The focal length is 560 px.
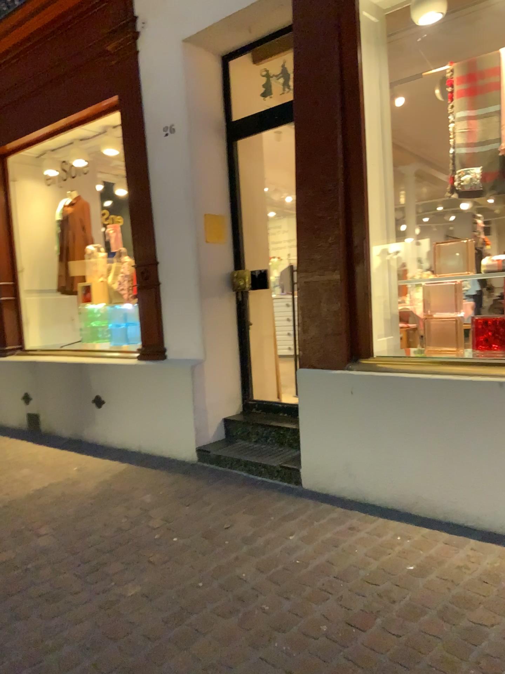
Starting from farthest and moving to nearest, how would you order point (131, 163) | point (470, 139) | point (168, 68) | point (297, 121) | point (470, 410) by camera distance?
point (131, 163) → point (168, 68) → point (297, 121) → point (470, 139) → point (470, 410)

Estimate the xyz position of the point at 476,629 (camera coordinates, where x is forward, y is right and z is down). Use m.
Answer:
(1.87, 0.75, 1.00)

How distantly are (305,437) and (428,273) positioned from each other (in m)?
1.12

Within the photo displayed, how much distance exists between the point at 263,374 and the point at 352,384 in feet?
4.91

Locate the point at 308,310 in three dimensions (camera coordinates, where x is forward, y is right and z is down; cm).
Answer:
(310, 31, -10)

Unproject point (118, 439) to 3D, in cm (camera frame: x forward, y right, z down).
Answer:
(444, -106, 87)

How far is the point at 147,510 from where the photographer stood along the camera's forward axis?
121 inches

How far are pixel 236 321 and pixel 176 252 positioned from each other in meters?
0.71

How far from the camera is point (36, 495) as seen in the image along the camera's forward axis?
3438 mm

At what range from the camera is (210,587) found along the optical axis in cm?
224

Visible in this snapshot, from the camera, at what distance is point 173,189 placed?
3988 millimetres

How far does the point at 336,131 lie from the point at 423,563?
2.17 metres

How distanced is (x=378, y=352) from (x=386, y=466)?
62cm

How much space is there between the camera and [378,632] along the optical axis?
1888 millimetres

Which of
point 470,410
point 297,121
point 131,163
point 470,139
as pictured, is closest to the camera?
point 470,410

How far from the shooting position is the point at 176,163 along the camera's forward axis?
395cm

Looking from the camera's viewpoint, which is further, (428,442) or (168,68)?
(168,68)

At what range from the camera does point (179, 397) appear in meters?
3.95

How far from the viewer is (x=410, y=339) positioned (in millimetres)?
3260

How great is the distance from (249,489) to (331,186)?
1.77 m

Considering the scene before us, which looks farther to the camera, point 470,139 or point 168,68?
point 168,68

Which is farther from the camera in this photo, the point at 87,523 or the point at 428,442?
the point at 87,523

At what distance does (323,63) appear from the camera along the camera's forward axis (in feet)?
9.99
